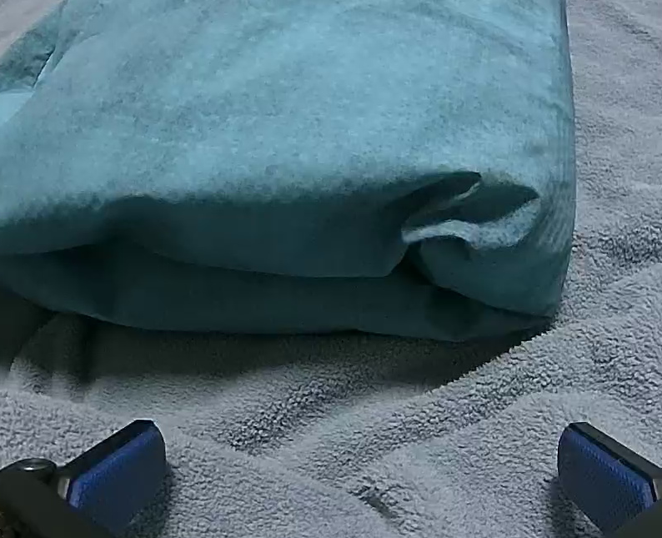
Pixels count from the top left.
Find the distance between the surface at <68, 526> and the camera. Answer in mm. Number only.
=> 74
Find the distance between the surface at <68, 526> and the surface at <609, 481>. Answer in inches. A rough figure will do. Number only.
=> 4
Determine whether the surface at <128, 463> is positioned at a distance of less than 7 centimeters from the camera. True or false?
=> false
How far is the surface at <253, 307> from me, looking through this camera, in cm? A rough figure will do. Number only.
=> 20
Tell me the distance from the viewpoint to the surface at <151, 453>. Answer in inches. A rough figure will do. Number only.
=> 5
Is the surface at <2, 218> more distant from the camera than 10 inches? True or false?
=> false
